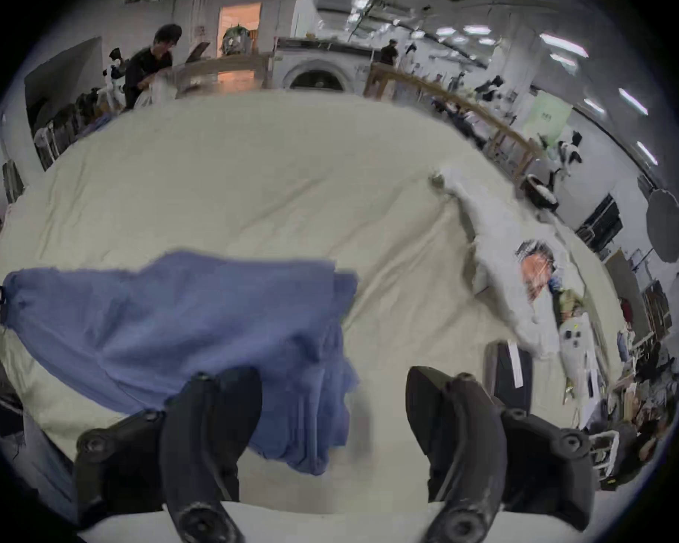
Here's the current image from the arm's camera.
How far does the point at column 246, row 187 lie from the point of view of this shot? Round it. Roughly 26 centimetres.
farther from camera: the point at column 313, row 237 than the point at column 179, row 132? No.
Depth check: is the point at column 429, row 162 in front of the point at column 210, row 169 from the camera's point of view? No.
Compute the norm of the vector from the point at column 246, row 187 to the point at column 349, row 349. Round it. Roughly 25 centimetres.
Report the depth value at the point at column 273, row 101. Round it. Roughly 53 centimetres.
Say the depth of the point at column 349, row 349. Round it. Roughly 18 centimetres.
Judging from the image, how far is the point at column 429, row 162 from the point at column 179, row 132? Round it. Roughly 61 centimetres.
